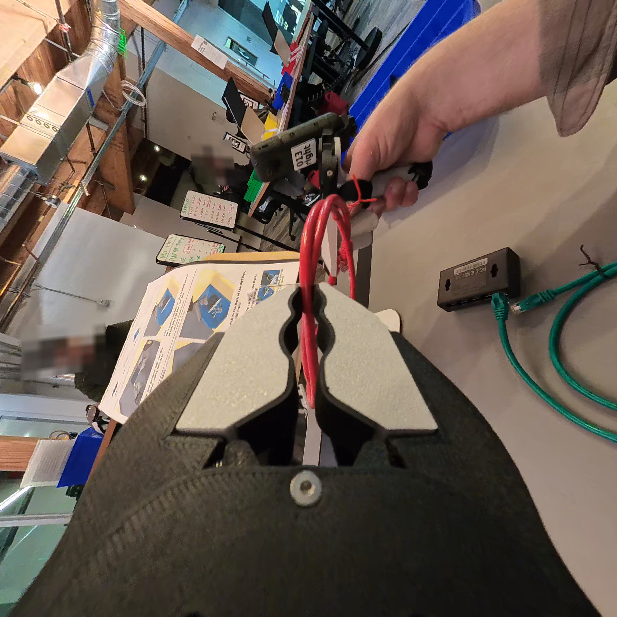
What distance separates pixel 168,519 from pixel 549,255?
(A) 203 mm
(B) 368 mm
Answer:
B
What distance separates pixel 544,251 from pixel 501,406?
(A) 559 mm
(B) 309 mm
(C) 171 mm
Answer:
C
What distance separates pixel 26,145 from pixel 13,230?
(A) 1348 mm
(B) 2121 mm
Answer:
A
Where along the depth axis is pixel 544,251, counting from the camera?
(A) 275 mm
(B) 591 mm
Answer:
A
